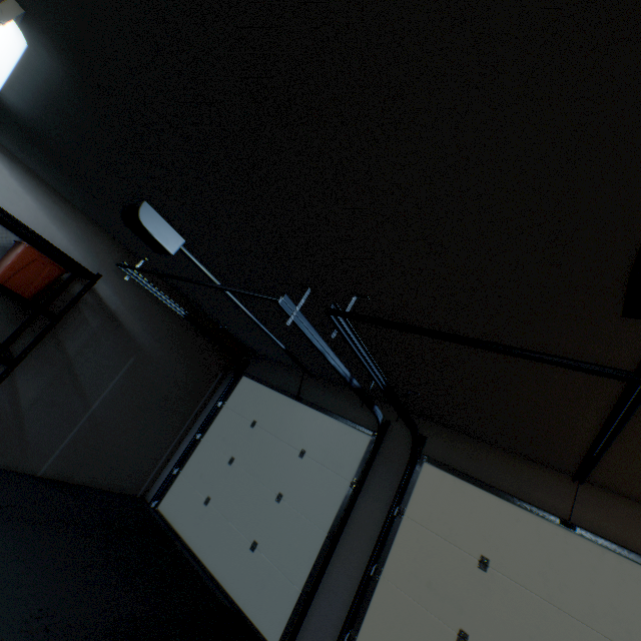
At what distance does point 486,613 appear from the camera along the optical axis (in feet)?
7.88

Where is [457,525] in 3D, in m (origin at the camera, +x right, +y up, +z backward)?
(1.18, -1.77, -2.77)

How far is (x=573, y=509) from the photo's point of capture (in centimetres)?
253

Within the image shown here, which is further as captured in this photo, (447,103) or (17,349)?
(17,349)

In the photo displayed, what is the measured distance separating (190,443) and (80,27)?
4.47m

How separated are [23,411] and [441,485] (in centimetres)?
418

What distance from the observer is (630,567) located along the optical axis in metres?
2.23

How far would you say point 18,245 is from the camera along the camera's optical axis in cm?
273

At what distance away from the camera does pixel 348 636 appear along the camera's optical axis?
105 inches

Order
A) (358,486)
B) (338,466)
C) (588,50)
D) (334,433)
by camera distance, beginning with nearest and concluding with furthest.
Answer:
(588,50) → (358,486) → (338,466) → (334,433)

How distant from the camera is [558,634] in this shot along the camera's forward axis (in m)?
2.20

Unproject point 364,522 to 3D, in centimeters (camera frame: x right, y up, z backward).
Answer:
(42, -196, -311)

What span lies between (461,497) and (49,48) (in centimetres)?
398

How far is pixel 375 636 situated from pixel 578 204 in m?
3.36

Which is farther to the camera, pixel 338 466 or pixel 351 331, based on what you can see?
pixel 338 466

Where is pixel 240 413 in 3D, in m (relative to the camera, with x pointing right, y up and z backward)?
(-1.12, -1.31, -4.52)

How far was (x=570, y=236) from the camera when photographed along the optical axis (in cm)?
94

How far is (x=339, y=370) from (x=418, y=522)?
5.43 ft

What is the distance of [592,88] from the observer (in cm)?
66

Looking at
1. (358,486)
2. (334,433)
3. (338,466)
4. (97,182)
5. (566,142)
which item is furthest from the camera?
(334,433)

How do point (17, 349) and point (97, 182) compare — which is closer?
point (97, 182)

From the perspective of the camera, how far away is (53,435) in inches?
137

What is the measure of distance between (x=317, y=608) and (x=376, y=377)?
2.31 metres
